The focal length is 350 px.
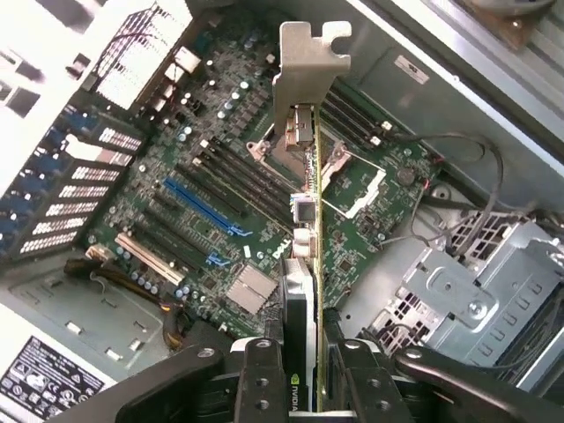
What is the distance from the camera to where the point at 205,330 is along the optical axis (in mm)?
366

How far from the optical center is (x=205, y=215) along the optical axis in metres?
0.387

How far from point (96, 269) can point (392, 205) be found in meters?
0.326

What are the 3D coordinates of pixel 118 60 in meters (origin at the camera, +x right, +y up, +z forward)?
(-0.179, 0.172, 0.379)

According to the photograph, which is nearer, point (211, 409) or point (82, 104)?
point (211, 409)

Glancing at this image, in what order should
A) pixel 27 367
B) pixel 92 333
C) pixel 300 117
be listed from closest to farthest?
pixel 300 117
pixel 27 367
pixel 92 333

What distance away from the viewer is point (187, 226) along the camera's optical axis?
0.396 m

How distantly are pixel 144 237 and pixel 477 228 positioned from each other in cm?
34.7

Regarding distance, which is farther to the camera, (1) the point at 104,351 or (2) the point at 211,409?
(1) the point at 104,351

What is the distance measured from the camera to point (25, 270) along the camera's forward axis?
0.302m

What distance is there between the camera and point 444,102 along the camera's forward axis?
0.953 feet

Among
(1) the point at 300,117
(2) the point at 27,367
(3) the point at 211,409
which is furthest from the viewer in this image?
(2) the point at 27,367

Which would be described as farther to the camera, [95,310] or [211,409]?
[95,310]

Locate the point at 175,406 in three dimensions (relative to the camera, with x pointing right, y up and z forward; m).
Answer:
(-0.027, -0.049, 0.089)

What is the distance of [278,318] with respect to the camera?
13.8 cm

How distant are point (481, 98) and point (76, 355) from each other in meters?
0.354

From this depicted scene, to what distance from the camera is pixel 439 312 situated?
331 millimetres

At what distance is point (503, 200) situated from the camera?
387 millimetres

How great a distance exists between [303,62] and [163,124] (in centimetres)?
30.7

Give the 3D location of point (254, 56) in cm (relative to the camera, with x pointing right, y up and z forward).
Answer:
(-3.0, 17.7, 38.4)

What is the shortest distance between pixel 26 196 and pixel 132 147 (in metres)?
0.114

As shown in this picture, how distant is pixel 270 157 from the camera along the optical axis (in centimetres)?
39.1

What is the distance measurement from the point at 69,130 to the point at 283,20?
9.20 inches
